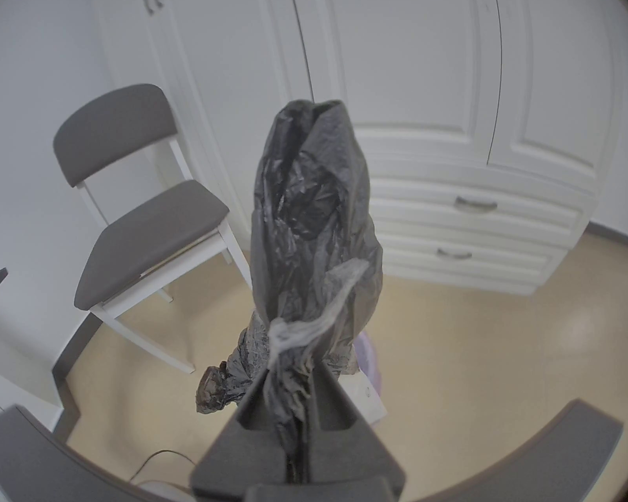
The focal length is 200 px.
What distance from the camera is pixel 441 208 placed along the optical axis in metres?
0.474

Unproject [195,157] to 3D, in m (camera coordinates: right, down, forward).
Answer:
(-0.417, -0.336, 0.608)

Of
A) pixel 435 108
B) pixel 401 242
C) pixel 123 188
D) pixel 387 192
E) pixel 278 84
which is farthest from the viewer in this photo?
pixel 123 188

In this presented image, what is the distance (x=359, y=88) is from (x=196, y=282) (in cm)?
92.8

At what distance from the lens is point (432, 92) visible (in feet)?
1.014

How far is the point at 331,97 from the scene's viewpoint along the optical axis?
0.379 metres

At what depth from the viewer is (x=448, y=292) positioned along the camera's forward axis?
648 millimetres

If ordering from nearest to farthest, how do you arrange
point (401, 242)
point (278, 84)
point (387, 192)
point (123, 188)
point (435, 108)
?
point (435, 108), point (278, 84), point (387, 192), point (401, 242), point (123, 188)

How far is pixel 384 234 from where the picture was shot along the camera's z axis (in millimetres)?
604

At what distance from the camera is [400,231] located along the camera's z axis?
0.576 m

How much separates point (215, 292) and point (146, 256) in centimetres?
51.8

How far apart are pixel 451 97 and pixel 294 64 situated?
1.088ft

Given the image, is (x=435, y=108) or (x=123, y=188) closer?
(x=435, y=108)

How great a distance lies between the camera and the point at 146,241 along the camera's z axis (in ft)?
1.093

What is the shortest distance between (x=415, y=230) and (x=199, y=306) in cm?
82.3

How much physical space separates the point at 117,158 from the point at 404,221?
0.871 meters

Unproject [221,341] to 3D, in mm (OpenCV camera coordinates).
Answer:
(-312, 312, 620)

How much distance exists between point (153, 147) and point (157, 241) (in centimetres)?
61.2

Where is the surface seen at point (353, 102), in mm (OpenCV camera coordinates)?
(92, -316, 375)

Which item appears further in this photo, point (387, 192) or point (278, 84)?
point (387, 192)

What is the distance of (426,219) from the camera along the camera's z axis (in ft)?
1.679

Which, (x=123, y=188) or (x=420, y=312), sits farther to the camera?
(x=123, y=188)

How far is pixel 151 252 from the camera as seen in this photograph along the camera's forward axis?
305mm
